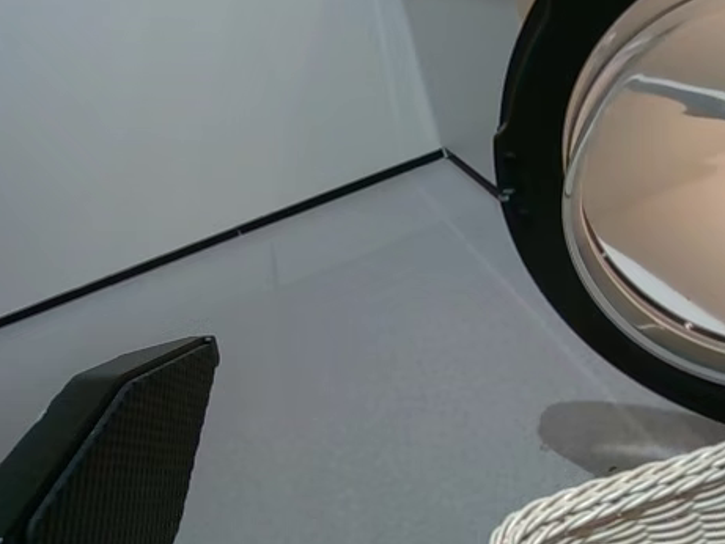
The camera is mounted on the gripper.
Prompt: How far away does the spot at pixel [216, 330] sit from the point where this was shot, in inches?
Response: Depth: 56.1 inches.

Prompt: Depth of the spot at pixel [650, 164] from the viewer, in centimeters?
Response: 39.3 centimeters from the camera.

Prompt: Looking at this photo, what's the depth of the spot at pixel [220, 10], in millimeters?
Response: The spot at pixel [220, 10] sits about 1624 millimeters away.

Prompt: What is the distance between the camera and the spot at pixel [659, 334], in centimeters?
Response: About 43.6 centimeters.

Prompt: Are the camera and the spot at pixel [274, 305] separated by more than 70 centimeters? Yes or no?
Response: yes

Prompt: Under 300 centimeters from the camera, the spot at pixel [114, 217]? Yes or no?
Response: yes

